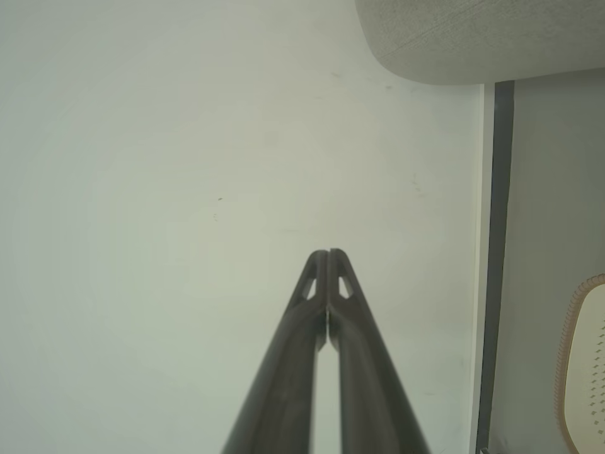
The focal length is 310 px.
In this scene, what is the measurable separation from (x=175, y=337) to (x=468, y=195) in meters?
0.67

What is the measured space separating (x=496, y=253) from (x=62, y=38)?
34.84 inches

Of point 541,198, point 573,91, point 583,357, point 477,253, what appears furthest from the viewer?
point 477,253

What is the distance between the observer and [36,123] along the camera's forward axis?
50.2cm

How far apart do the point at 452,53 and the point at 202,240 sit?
49.0 cm

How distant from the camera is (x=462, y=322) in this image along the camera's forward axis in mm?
719

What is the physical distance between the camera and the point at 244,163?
54.8 centimetres

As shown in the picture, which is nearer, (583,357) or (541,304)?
(583,357)

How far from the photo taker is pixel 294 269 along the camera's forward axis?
62.2cm

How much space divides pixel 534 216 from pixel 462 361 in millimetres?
430

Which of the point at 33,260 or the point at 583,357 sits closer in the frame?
the point at 583,357

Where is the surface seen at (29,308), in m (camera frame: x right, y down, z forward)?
(-0.495, 0.149, 0.594)

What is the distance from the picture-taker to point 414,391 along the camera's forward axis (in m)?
0.76

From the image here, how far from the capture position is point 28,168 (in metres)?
0.52

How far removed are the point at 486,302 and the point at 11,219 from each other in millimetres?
962

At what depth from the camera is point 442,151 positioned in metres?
0.57

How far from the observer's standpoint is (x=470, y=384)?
787mm

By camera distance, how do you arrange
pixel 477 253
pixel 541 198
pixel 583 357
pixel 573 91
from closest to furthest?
1. pixel 583 357
2. pixel 573 91
3. pixel 541 198
4. pixel 477 253

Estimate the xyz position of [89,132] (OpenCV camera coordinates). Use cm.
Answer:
(-33.6, -14.9, 51.2)

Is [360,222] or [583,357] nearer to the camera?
[583,357]

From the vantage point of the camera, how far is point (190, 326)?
2.105 feet

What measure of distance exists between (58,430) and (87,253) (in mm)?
428

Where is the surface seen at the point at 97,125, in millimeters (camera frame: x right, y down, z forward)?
(-321, -160, 510)
